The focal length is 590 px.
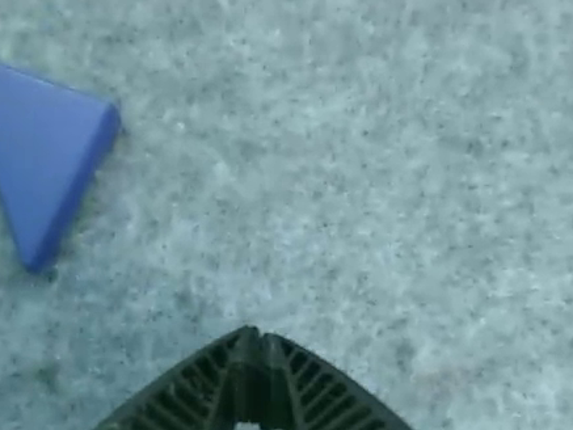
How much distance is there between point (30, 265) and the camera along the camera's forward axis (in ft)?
0.468

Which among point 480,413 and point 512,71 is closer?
point 480,413

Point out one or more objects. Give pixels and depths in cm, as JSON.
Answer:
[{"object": "dark blue triangle", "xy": [36, 167], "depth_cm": 14.8}]

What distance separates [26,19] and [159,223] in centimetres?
7.3

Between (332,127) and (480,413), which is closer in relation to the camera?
(480,413)

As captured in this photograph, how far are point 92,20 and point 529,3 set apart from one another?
0.398 feet

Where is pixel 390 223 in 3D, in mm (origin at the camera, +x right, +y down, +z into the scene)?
(26, 2, 149)

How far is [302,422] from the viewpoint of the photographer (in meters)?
0.097

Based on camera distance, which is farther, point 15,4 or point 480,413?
point 15,4

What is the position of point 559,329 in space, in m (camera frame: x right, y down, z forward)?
(0.065, 0.028, 0.140)

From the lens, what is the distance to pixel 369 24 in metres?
0.165

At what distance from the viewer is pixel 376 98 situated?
0.520 feet

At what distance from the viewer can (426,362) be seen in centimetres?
13.9

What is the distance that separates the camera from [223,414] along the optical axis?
0.341ft

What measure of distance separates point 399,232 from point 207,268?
0.161ft

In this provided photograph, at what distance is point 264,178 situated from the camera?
15.4cm

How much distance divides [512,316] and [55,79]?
13.5cm

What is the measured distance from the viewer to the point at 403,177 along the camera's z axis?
152 millimetres
